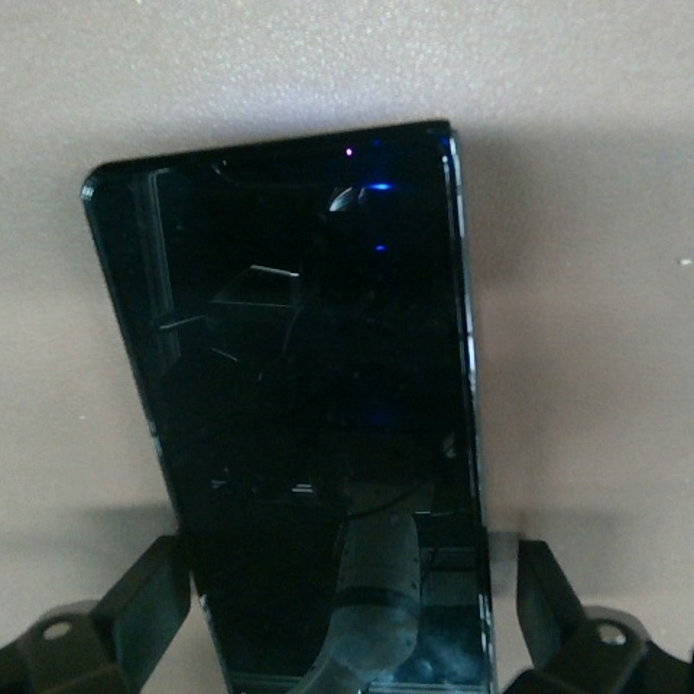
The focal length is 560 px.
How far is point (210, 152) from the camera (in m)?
0.101
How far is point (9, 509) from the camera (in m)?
0.139
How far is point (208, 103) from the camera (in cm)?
10.5
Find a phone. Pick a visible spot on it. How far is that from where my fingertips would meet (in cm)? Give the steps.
Where the fingertips would meet: pixel (358, 553), depth ≈ 16.4 cm
Phone: pixel (286, 278), depth ≈ 10.7 cm
Ahead = object depth - fingertip depth = 10.7 - 16.4 = -5.7 cm
Right of the fingertips ≈ -1.0 cm
Down from the fingertips ≈ -7.3 cm
Straight-line distance = √(ahead² + right² + down²) = √((-5.7)² + (-1.0)² + (-7.3)²) = 9.3 cm
